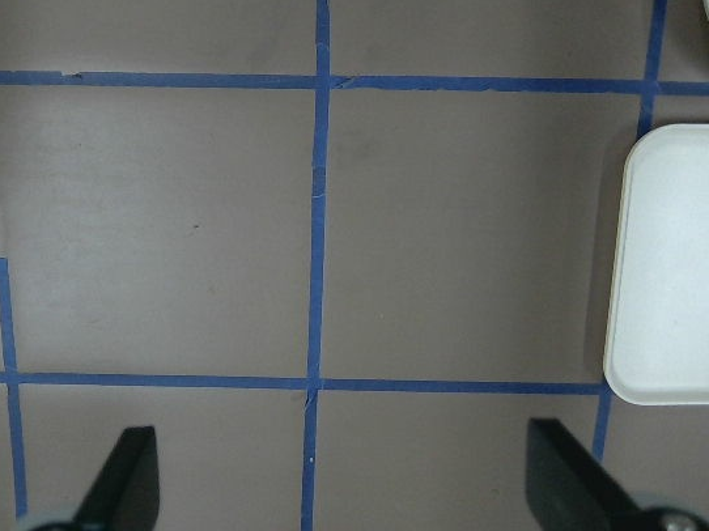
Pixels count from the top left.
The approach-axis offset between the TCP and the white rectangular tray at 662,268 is 31.0 centimetres.
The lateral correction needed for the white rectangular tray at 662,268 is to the right.
